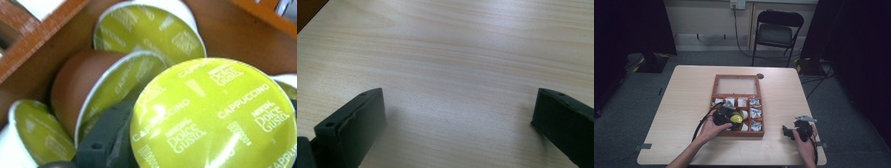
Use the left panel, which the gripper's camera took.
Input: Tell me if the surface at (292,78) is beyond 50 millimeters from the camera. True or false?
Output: true
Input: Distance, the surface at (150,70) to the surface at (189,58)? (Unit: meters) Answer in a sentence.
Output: The actual distance between the surface at (150,70) and the surface at (189,58) is close to 0.021 meters.
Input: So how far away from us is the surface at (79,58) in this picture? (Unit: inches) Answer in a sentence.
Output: The surface at (79,58) sits 4.4 inches from the camera.
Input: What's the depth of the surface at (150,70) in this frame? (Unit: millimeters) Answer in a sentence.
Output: The distance from the camera to the surface at (150,70) is 115 millimeters.
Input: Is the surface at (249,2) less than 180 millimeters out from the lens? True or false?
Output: true
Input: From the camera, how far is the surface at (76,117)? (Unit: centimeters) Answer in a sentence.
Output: The camera is separated from the surface at (76,117) by 10.1 centimeters.
